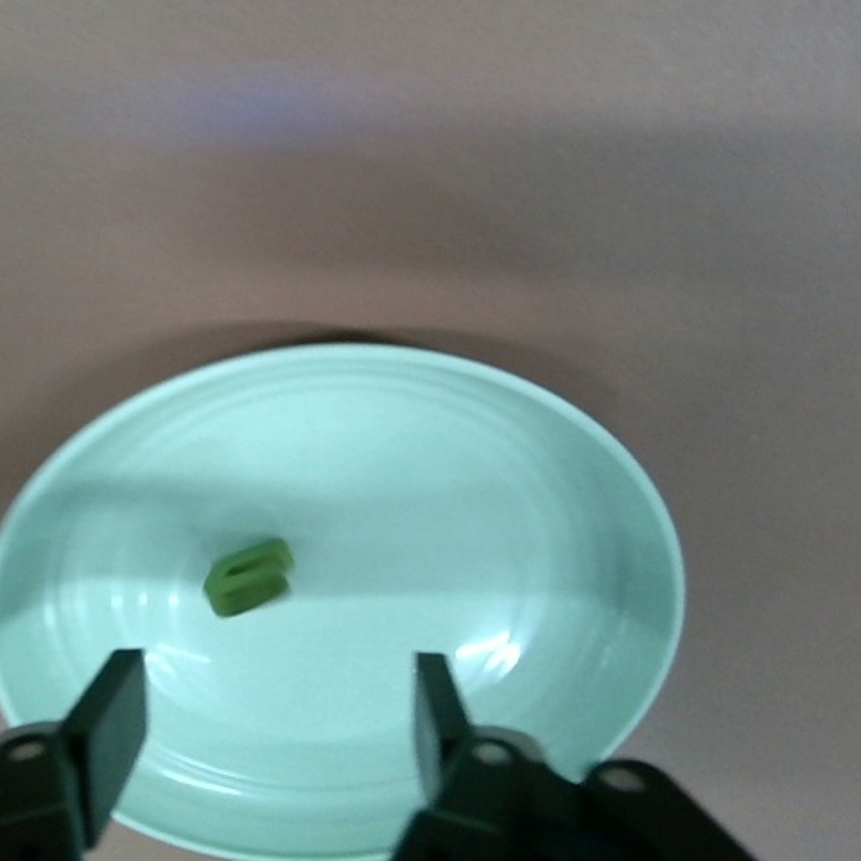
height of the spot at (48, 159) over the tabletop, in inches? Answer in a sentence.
It's 0.0 inches up.
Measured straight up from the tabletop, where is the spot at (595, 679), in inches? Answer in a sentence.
It's 0.6 inches up.
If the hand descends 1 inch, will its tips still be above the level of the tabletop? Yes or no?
yes
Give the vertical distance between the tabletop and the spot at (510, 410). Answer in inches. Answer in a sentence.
It's 0.7 inches up.
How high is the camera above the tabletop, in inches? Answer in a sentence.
The camera is at 6.7 inches.
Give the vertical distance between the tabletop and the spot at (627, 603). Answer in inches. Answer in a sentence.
Its height is 0.7 inches.
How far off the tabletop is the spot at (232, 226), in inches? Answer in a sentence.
It's 0.0 inches up.
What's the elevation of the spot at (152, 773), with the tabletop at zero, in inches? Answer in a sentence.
Its height is 0.6 inches.
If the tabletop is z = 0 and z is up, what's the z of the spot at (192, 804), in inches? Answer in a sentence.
Its height is 0.7 inches.
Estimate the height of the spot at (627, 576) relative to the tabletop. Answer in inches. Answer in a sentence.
Its height is 0.7 inches.
